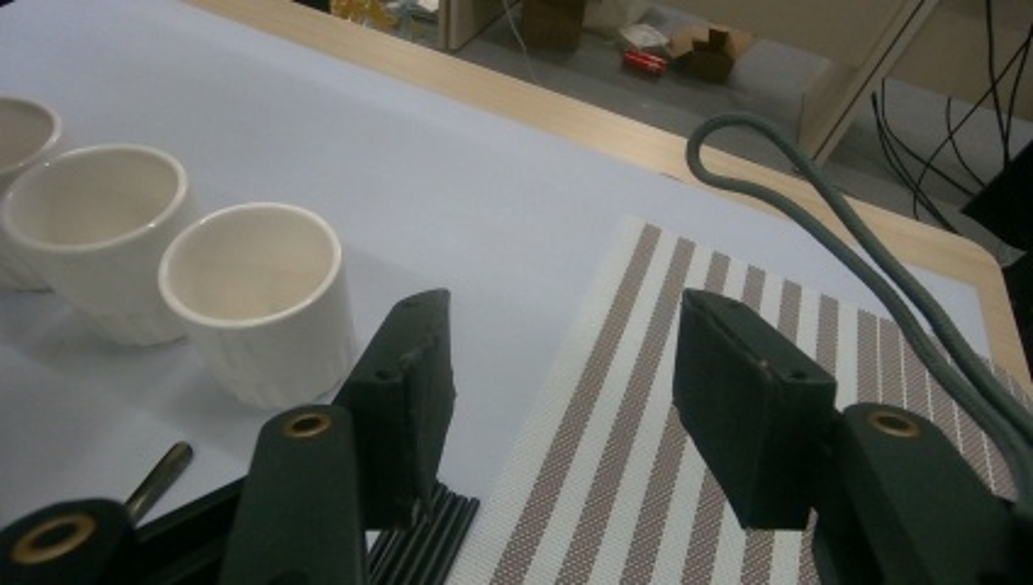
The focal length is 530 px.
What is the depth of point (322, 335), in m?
0.206
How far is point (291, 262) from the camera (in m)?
0.229
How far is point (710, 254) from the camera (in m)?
0.327
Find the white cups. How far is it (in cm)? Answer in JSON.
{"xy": [254, 298], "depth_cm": 24.0}
